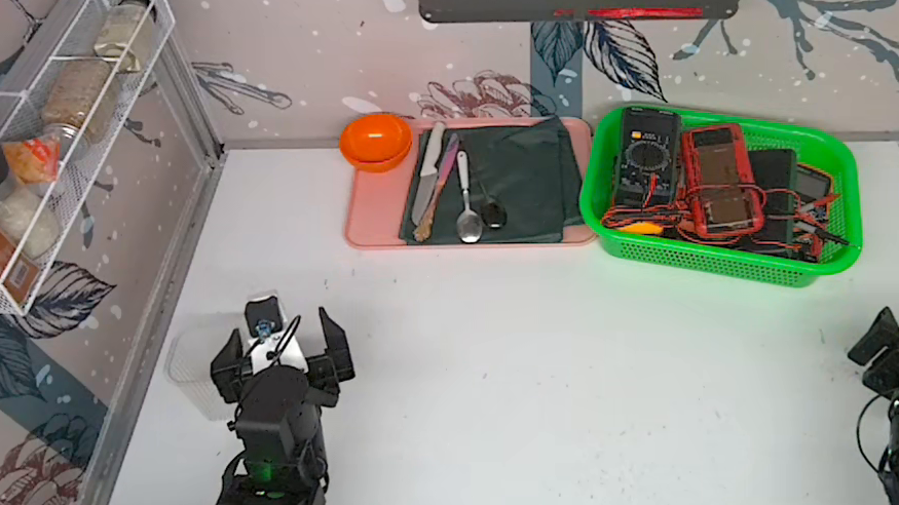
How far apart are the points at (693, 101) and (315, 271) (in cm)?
65.9
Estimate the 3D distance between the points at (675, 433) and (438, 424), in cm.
29.2
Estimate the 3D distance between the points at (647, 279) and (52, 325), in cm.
75.3
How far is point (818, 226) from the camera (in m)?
1.022
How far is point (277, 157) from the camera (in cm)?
123.2
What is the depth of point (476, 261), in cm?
109.7
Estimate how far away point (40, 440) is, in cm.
86.4
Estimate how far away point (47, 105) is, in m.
0.775
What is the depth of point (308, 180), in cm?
119.2
